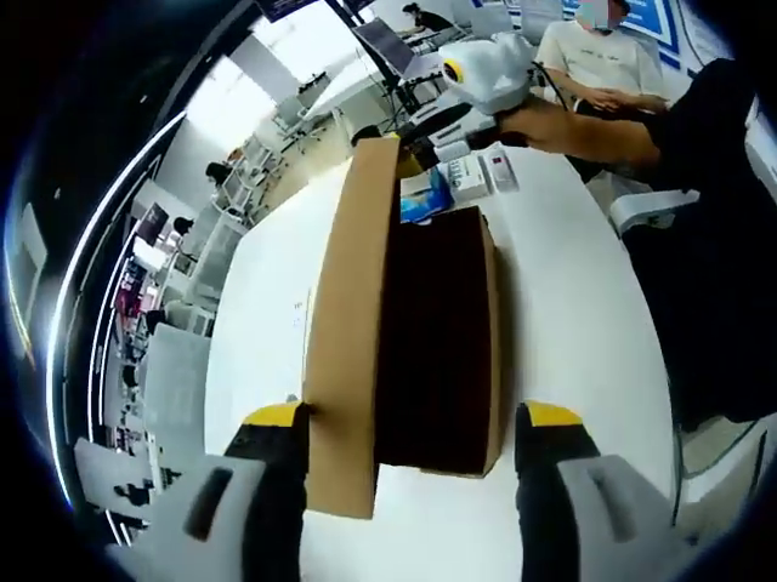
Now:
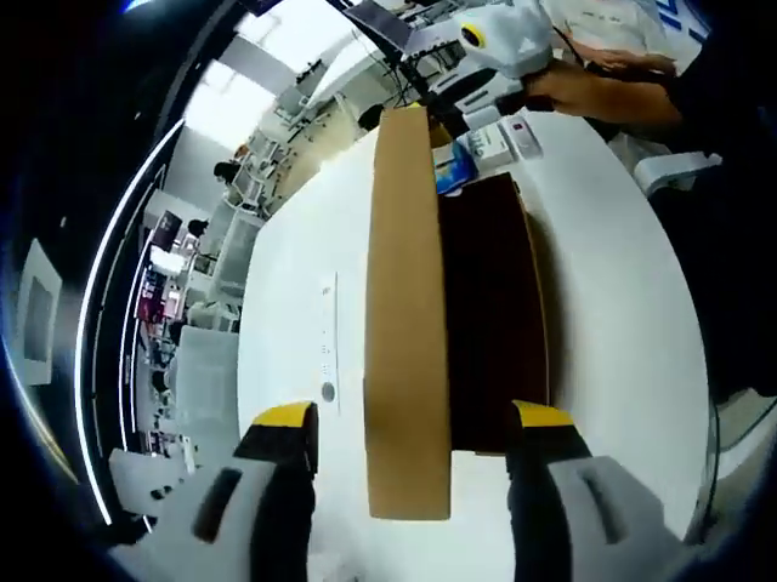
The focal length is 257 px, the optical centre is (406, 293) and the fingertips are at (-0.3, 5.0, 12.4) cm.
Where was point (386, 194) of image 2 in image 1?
[346, 216]
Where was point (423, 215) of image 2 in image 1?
[373, 237]
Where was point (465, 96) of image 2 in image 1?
[440, 129]
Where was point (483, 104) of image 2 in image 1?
[455, 139]
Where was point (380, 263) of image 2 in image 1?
[330, 278]
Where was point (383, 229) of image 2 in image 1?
[337, 248]
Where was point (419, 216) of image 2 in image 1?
[370, 238]
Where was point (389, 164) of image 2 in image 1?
[354, 188]
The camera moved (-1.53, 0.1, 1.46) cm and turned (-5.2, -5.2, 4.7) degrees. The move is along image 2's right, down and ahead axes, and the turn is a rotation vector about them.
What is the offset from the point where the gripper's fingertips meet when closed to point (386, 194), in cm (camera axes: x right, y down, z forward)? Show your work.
Same point in image 1: (346, 216)
Lens distortion: too large to triangulate
Depth by eye ~ 15.1 cm
Right of the camera ~ -1.2 cm
Down from the camera ~ -6.2 cm
From the fingertips = (right, down, depth) - fingertips = (-1.2, -6.2, 15.1) - (-0.3, 5.0, 12.4) = (-0.9, -11.2, 2.7) cm
Between the fingers? no
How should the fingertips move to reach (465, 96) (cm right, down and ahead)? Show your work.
Same point in image 1: (440, 129)
Lens distortion: too large to triangulate
Depth by eye ~ 18.4 cm
Right of the camera ~ 5.6 cm
Down from the camera ~ -18.7 cm
From the fingertips = (right, down, depth) - fingertips = (5.6, -18.7, 18.4) - (-0.3, 5.0, 12.4) = (5.9, -23.7, 6.0) cm
Between the fingers? no
